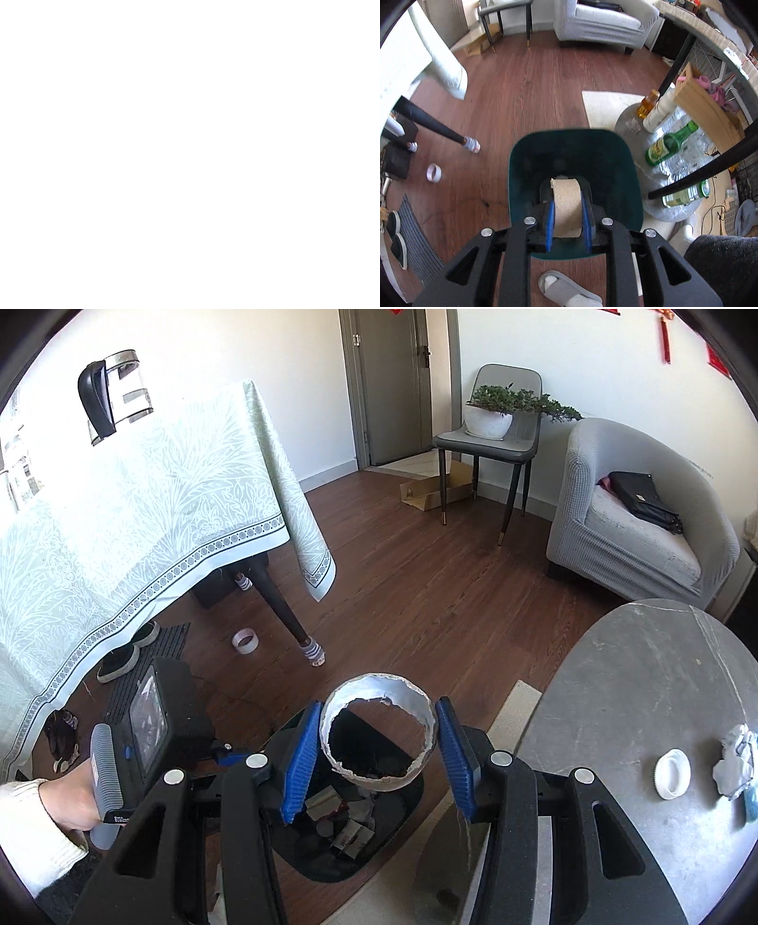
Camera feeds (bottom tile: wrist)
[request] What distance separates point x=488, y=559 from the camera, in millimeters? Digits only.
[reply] 1098
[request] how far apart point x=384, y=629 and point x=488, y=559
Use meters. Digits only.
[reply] 0.553
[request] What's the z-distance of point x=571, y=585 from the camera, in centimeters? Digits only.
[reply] 96.2
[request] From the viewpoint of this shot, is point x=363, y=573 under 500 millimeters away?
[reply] No.
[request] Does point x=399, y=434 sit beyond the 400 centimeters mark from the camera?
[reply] No.
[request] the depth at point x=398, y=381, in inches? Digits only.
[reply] 66.5
